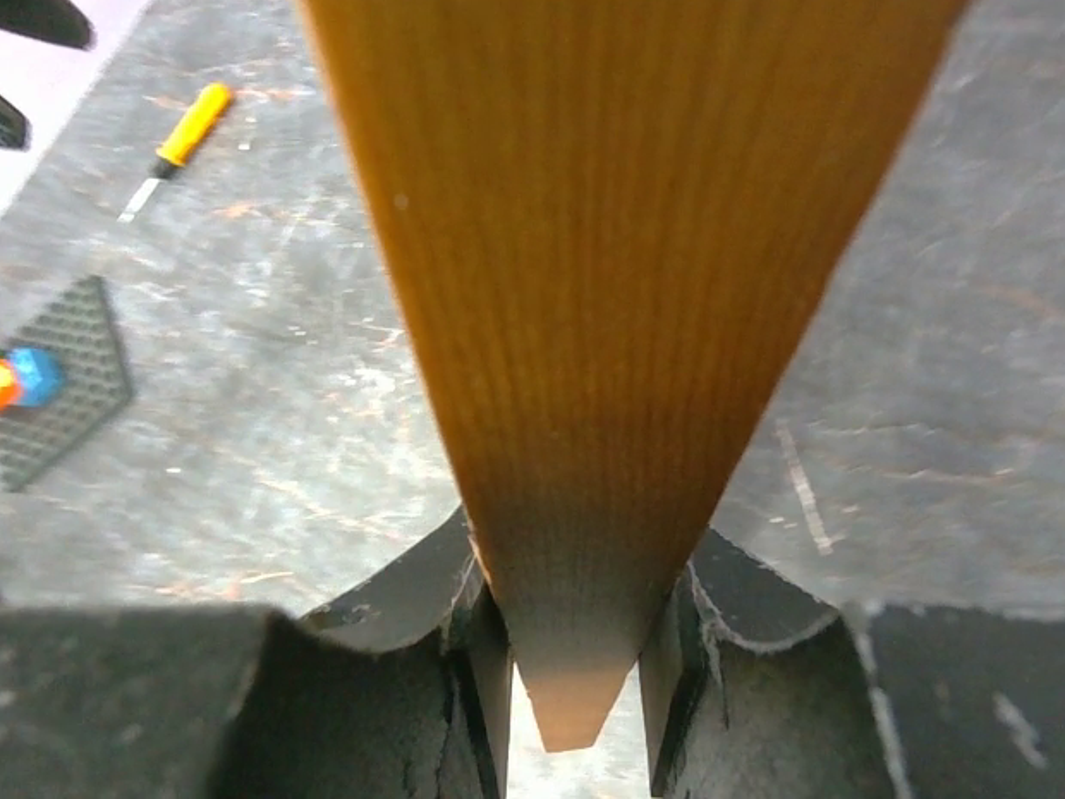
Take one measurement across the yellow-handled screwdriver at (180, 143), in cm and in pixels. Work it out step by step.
True size ≈ 14.3 cm
Edge pixels: (121, 222), (224, 85)
Size in the image = sqrt((224 - 121)^2 + (222 - 85)^2) = 171 px
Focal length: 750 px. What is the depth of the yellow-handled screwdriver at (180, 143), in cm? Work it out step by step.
Depth = focal length * true size / size in the image = 750 * 14.3 / 171 = 62.7 cm
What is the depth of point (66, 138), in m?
0.674
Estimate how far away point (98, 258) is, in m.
0.610
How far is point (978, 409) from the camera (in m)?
0.346
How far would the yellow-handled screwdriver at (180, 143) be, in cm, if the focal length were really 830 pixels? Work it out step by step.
Depth = focal length * true size / size in the image = 830 * 14.3 / 171 = 69.4 cm
